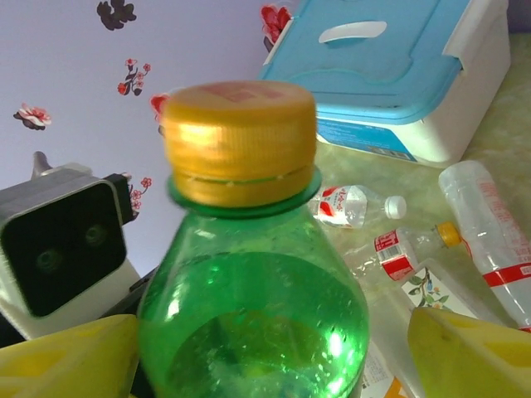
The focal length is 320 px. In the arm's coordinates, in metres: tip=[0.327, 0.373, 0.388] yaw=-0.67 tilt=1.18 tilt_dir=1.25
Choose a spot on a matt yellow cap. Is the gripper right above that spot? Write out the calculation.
Matt yellow cap: at (239, 141)
Where the gripper would land: (273, 326)
Gap right in the image ≈ 0.028 m, after correcting for the viewing angle (in raw pixels, the point is left of the landing spot)
Gap up in the image ≈ 0.024 m
Image right, in the arm's axes = (cos(yaw), sin(yaw)) = (cos(-0.67), sin(-0.67)) = (0.784, -0.621)
Image up, in the arm's axes = (-sin(yaw), cos(yaw)) = (0.621, 0.784)
Move = gap right × image right + gap up × image up = 0.028 × (0.784, -0.621) + 0.024 × (0.621, 0.784) = (0.037, 0.001) m
Target = tip + move = (0.327, 0.373) + (0.037, 0.001) = (0.364, 0.374) m
Length of the move = √(0.037² + 0.001²) = 0.037 m
Lined up (within 0.02 m)? 0.037 ≥ 0.02, so no
